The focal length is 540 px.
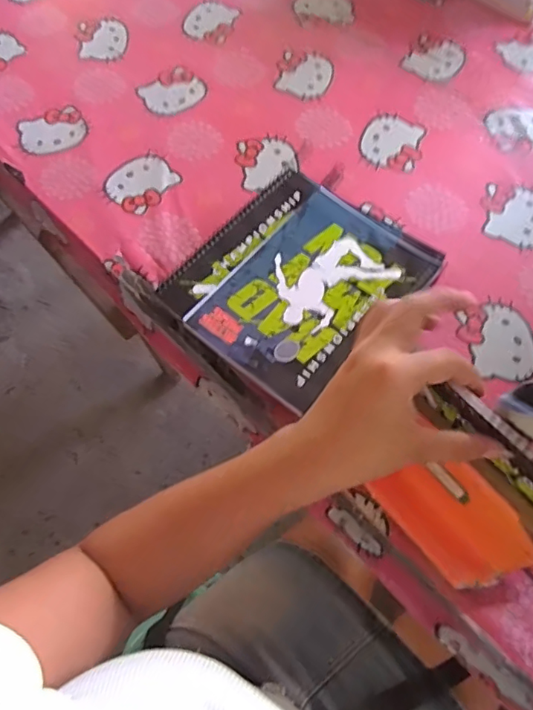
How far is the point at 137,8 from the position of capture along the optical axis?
77.2 cm

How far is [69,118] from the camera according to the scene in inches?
26.57

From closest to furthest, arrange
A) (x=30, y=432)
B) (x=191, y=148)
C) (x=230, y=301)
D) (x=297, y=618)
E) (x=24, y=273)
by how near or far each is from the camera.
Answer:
1. (x=230, y=301)
2. (x=297, y=618)
3. (x=191, y=148)
4. (x=30, y=432)
5. (x=24, y=273)

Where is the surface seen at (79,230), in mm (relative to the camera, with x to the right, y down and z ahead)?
(-200, -132, 583)

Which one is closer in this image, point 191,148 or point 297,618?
point 297,618

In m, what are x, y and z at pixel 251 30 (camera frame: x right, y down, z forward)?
(-0.020, -0.435, 0.735)

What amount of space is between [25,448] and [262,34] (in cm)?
116.0

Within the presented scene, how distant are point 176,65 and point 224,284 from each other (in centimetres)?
37.0

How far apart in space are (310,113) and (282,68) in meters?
0.086

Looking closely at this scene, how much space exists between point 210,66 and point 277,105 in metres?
0.118

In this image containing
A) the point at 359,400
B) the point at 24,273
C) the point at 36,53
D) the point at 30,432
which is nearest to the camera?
the point at 359,400

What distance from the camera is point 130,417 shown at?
1.447 m

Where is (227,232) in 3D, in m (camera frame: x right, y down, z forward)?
(-0.038, -0.121, 0.535)

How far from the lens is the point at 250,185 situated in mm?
616

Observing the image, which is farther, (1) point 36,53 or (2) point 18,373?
(2) point 18,373

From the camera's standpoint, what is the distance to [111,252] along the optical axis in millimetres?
572

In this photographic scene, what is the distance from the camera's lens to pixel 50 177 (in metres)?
0.625

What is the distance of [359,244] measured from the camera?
0.522 meters

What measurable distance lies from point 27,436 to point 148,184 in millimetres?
1037

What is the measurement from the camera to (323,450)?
1.011 ft

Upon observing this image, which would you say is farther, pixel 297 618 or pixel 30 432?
pixel 30 432

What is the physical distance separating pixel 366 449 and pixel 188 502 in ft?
0.431

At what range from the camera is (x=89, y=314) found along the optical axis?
1511 mm
